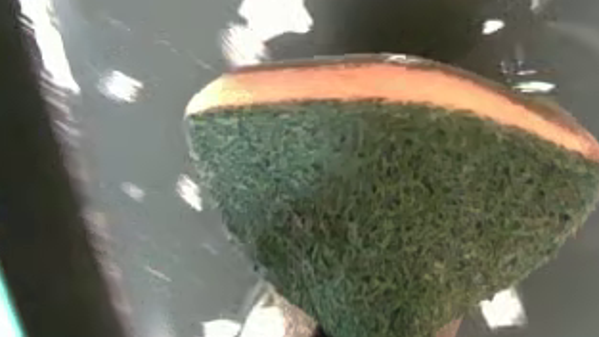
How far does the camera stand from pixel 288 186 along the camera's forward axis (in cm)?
8.3

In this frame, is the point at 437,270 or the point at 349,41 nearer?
the point at 437,270

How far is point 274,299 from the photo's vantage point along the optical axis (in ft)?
0.647

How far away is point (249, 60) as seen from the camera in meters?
0.169

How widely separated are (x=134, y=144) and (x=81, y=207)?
0.025 m

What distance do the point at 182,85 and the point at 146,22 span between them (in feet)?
0.063

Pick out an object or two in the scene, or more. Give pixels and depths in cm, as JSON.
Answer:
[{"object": "sponge", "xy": [395, 198], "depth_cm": 7.9}]

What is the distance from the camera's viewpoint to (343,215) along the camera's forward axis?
8.0cm

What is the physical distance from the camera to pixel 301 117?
0.080 meters

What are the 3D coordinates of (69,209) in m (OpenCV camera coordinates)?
(-0.064, 0.011, 0.186)

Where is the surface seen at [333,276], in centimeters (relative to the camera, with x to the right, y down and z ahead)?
(0.5, 1.4, 8.2)

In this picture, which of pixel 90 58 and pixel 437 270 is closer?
pixel 437 270

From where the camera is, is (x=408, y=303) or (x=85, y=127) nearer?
(x=408, y=303)

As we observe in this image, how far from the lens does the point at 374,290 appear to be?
80 mm

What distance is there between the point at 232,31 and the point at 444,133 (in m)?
0.102

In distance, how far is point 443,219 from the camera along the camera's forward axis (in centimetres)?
7.9

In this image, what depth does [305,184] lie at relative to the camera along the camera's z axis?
0.081 m
